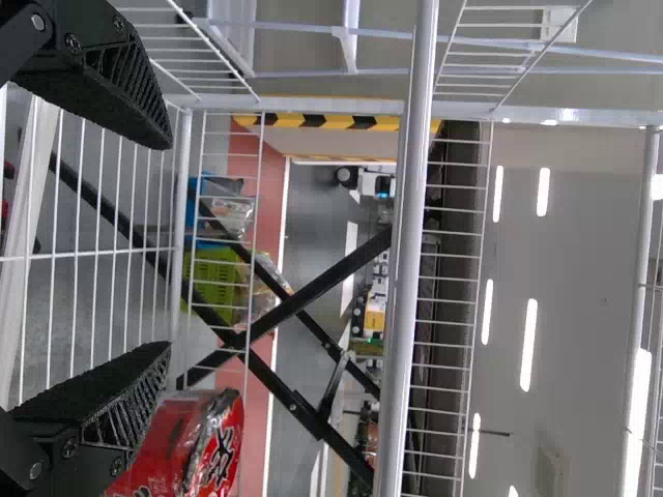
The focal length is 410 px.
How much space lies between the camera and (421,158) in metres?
0.222

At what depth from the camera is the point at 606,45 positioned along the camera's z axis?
1352mm

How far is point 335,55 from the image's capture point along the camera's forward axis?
1505mm

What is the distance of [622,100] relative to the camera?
1346mm

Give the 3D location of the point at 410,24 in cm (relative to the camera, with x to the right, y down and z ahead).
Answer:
(29.0, -79.9, 146.3)

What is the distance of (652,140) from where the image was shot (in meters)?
0.444

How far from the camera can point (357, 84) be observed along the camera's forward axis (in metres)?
1.495

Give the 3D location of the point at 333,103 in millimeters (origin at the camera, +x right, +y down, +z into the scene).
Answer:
(3, -170, 488)

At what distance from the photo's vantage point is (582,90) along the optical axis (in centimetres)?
136.5

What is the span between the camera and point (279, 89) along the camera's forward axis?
61.09 inches

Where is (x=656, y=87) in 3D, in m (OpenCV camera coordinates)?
(1.072, -0.518, 1.328)

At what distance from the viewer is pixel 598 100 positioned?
1.358m
